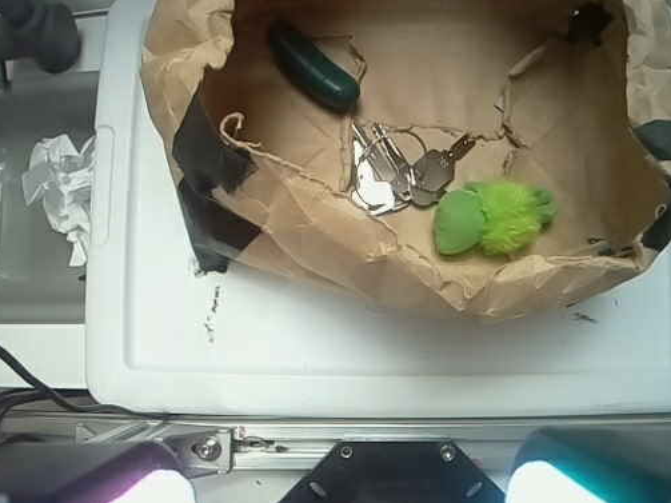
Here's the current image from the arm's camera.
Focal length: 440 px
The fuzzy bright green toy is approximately 4.3 cm in width.
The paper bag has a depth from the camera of 27.9 cm.
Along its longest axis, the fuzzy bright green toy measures 7.3 cm.
